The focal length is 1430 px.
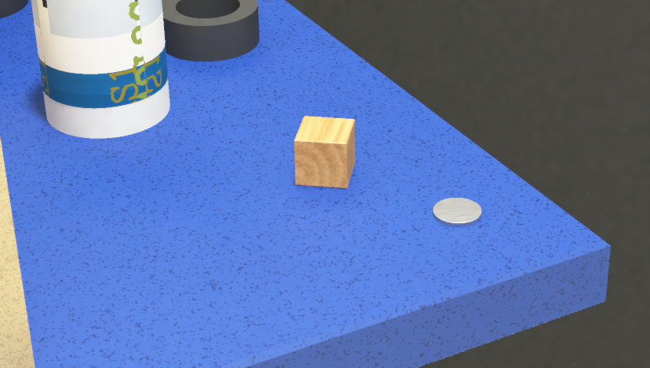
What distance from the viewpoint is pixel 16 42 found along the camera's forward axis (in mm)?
724

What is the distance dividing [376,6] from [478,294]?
83.5 cm

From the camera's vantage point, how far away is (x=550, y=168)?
114.3 centimetres

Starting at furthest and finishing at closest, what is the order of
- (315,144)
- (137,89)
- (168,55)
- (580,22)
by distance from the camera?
(580,22), (168,55), (137,89), (315,144)

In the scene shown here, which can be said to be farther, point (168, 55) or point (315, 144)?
point (168, 55)

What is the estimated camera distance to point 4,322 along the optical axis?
47.0cm

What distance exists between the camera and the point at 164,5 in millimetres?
713

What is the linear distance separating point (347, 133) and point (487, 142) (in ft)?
2.127

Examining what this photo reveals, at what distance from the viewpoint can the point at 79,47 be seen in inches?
24.08

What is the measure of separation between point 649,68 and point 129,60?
490 mm

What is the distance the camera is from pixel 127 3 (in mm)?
607

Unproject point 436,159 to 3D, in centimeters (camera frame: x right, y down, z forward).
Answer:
(4.8, -1.0, 61.1)

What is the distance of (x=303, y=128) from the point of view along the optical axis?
592 millimetres

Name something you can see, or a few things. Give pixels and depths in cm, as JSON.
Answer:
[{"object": "coin", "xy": [457, 211], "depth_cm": 57.0}]

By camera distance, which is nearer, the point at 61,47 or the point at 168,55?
the point at 61,47

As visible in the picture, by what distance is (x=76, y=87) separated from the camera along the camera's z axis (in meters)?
0.622

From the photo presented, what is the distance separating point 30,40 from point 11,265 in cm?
28.7

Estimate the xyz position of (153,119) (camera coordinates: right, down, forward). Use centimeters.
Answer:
(-7.7, -2.9, 64.2)
